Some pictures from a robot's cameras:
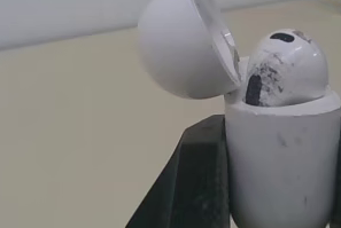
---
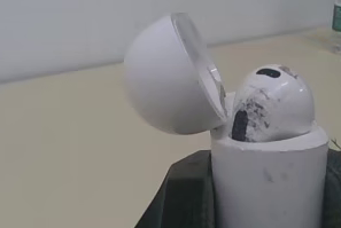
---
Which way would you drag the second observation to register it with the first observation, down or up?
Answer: up
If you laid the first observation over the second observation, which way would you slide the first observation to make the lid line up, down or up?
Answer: down
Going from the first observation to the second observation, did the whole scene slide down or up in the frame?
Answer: down
